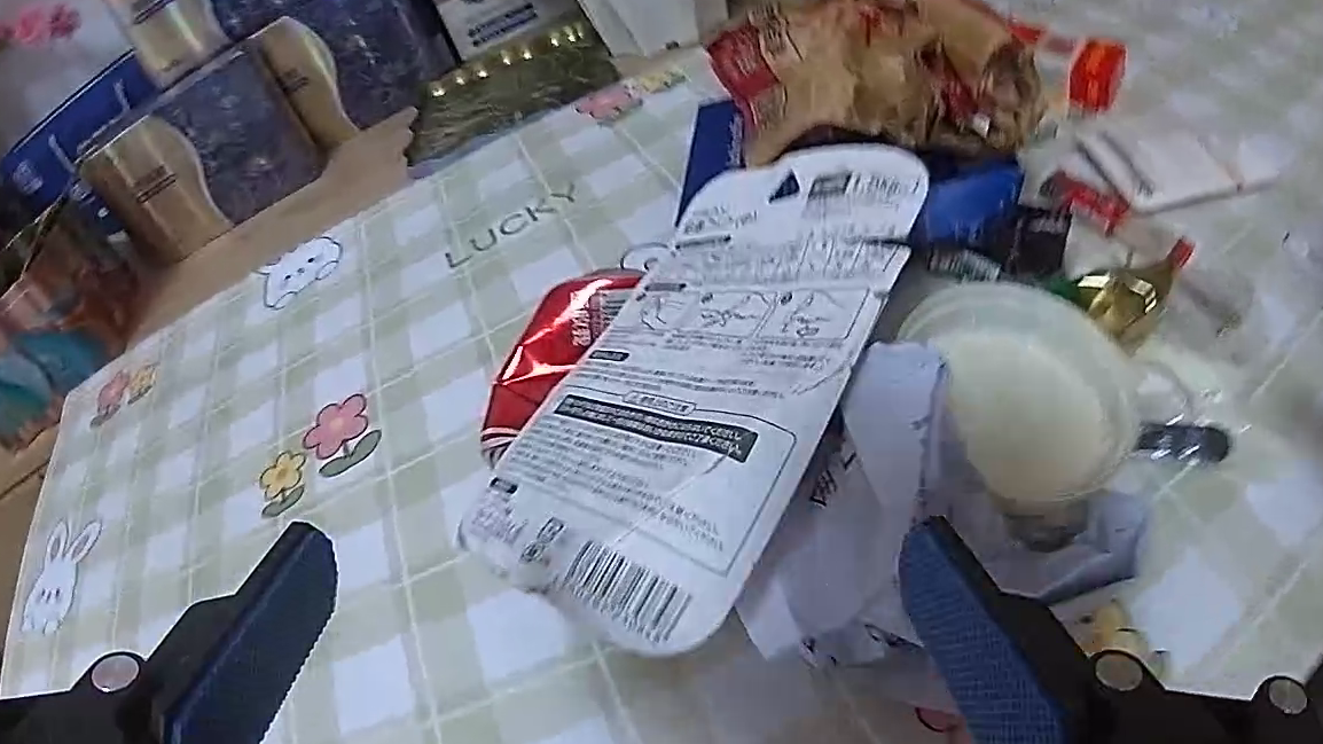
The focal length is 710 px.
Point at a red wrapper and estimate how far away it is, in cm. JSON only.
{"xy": [558, 352], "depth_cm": 26.8}
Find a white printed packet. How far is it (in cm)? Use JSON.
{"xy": [696, 386], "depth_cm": 19.7}
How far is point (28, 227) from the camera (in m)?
0.61
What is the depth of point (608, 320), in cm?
26.5
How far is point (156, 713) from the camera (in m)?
0.06
